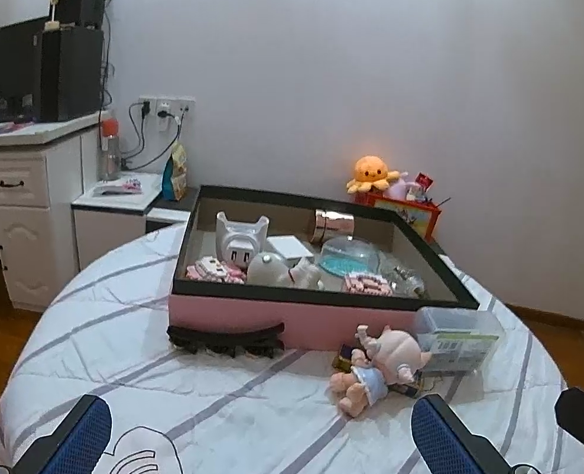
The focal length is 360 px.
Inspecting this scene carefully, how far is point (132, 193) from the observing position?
1278 mm

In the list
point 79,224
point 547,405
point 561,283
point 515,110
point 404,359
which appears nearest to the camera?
point 404,359

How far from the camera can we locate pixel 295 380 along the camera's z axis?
0.263 metres

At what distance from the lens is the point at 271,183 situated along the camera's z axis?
157.9 centimetres

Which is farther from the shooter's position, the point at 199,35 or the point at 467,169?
the point at 467,169

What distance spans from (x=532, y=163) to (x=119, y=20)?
6.621ft

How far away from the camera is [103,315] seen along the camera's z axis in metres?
0.282

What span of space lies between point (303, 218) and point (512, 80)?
1.550 meters

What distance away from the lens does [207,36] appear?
130.7 centimetres

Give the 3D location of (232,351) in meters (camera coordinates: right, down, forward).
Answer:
(-0.047, 0.091, 0.278)

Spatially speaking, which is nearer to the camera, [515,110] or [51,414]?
[51,414]

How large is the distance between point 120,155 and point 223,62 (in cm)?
58.0

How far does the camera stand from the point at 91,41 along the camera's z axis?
1121mm

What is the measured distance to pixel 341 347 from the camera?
29.2cm

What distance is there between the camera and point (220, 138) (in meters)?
1.490

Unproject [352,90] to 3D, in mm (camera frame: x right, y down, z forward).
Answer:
(259, -619, 1427)

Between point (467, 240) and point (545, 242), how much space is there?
563 mm

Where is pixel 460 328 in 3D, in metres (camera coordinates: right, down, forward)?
(0.143, 0.072, 0.275)

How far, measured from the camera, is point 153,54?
4.331ft

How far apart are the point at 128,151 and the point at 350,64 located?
1.013 metres

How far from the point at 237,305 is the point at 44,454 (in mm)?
213

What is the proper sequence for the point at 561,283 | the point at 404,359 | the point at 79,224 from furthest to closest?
the point at 561,283 → the point at 79,224 → the point at 404,359
